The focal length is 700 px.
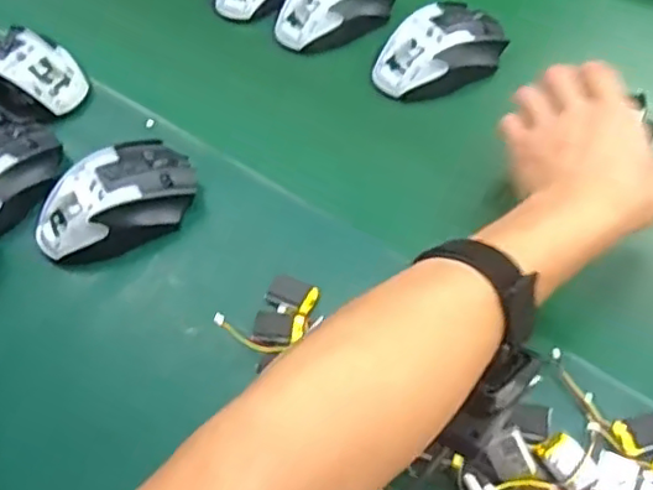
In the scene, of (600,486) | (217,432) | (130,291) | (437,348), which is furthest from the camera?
(130,291)

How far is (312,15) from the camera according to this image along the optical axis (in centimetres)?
61.1

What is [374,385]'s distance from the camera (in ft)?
0.869

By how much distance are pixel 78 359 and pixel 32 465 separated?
70 mm

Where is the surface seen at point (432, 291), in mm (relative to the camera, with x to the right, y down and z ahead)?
(45, 20, 299)

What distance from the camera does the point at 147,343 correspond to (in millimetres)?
462

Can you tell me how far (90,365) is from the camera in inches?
17.85

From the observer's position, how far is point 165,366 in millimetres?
456

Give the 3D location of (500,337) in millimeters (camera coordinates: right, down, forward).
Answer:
(79, 42, 322)

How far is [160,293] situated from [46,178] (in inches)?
5.42

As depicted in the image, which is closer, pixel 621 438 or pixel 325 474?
pixel 325 474

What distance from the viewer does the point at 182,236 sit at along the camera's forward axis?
0.507 metres

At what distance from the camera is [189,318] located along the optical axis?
0.476m

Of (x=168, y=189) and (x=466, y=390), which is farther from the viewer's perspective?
(x=168, y=189)

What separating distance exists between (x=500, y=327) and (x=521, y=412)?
114 millimetres

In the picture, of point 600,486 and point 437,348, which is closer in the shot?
point 437,348

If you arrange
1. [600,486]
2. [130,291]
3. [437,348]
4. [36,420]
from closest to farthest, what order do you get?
[437,348], [600,486], [36,420], [130,291]

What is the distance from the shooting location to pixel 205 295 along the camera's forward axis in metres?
0.488

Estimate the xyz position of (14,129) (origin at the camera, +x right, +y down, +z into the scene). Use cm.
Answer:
(-24.4, -9.0, 54.5)

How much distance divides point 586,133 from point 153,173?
0.289m

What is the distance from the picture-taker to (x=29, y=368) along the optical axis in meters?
0.456

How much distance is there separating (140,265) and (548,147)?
28.3cm
